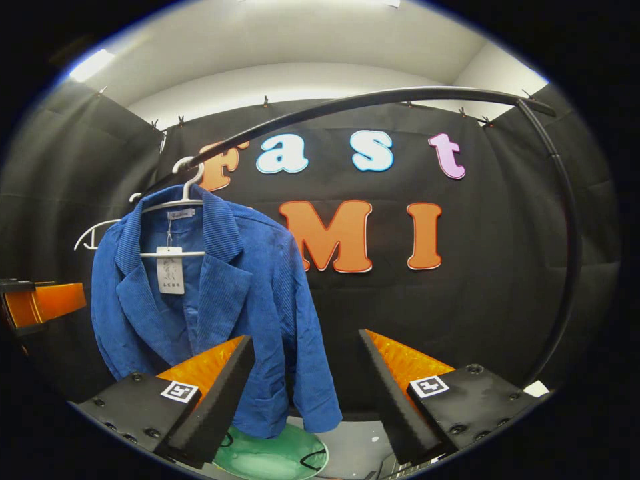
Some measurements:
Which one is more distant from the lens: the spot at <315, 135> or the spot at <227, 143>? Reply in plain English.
The spot at <315, 135> is deeper.
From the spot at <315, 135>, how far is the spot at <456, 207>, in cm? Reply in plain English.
It comes to 78.3 centimetres.
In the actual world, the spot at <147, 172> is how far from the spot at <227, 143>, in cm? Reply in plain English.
I get 115.8 centimetres.
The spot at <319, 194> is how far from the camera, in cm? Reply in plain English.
Looks like 90.8 centimetres.
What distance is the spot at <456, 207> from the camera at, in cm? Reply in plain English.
That's 85.4 centimetres.
